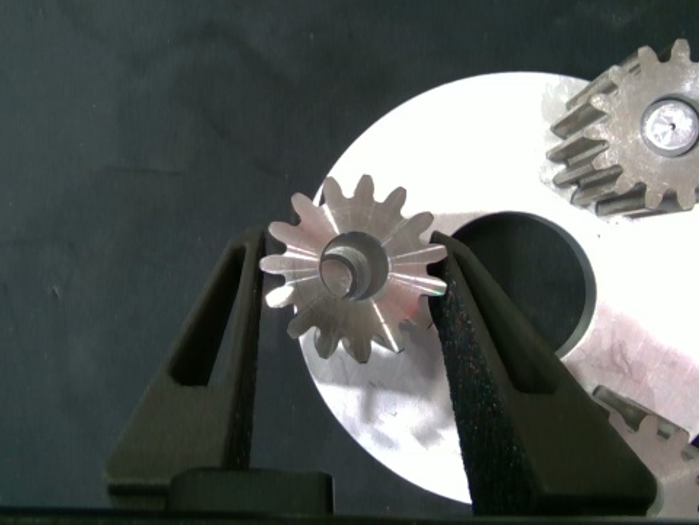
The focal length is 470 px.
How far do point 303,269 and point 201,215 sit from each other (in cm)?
7.8

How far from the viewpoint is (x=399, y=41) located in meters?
0.164

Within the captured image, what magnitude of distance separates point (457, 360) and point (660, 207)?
7.9 cm

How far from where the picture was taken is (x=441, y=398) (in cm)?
15.8

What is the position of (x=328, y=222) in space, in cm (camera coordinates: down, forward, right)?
(-0.9, 10.6, -0.5)

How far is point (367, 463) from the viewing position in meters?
0.166

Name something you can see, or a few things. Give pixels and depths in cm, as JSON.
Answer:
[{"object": "white disc", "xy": [656, 372], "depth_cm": 15.9}]

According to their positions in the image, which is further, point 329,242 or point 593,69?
point 593,69

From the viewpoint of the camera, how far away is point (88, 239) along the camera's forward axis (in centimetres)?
16.8

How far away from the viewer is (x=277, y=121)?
165mm

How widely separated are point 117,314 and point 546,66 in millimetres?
174

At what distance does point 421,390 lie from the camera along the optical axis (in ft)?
0.519

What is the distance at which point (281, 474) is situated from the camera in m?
0.061

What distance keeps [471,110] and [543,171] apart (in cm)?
3.1

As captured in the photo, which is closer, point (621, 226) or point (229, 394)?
point (229, 394)

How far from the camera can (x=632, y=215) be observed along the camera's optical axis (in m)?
0.146

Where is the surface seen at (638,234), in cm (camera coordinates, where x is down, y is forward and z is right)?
(-0.9, 15.7, 9.1)

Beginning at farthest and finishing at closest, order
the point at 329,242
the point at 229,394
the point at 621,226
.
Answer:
the point at 621,226 → the point at 329,242 → the point at 229,394
